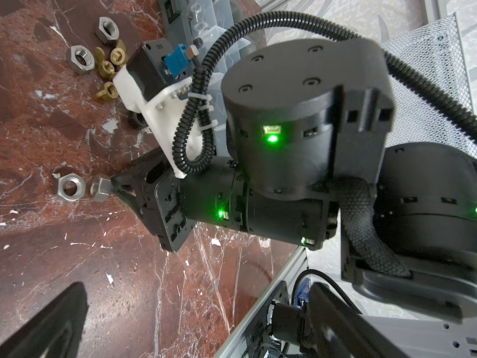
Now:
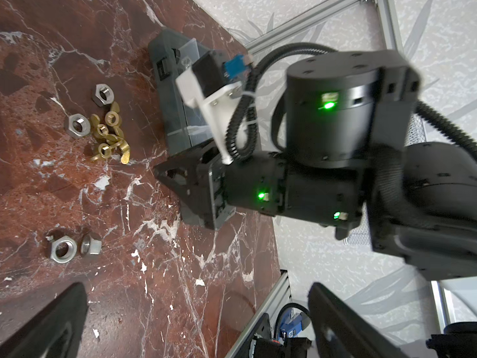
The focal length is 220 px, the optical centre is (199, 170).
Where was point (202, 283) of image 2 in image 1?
[218, 243]
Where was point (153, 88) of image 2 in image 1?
[161, 33]
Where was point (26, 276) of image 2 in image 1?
[33, 212]
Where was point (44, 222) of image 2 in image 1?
[50, 158]
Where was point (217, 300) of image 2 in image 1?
[234, 261]
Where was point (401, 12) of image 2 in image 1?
out of view
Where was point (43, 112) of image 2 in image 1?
[42, 40]
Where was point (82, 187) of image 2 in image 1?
[89, 127]
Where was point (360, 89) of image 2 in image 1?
moved
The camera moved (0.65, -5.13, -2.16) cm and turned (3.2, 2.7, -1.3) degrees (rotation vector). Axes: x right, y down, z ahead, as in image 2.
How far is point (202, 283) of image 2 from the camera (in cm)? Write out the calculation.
Match in image 1: (218, 243)
Lens distortion: small, but non-square pixels can throw off triangulation
Depth by eye ≈ 39.8 cm
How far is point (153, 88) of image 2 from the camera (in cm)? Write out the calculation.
Match in image 1: (161, 33)
Lens distortion: small, but non-square pixels can throw off triangulation
Depth by eye ≈ 36.6 cm
